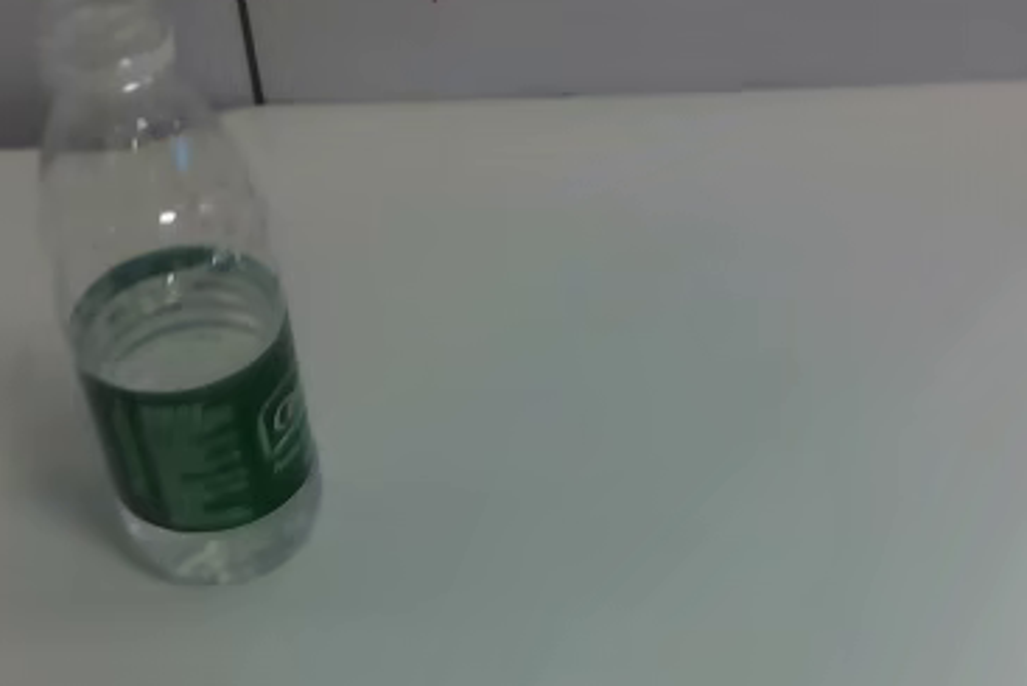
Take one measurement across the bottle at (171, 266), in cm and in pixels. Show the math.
Actual size ≈ 5.5 cm
Endpoints: (57, 293), (267, 244)
Size in the image = √((267 - 57)² + (293 - 244)²) = 216 px
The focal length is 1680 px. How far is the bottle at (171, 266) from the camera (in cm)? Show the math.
Depth = focal length × actual size / size in the image = 1680 × 5.5 / 216 = 42.8 cm
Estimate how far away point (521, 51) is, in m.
0.667
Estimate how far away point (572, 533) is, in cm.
50.2
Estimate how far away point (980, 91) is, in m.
0.665
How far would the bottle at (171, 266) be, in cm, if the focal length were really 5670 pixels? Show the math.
Depth = focal length × actual size / size in the image = 5670 × 5.5 / 216 = 144.4 cm
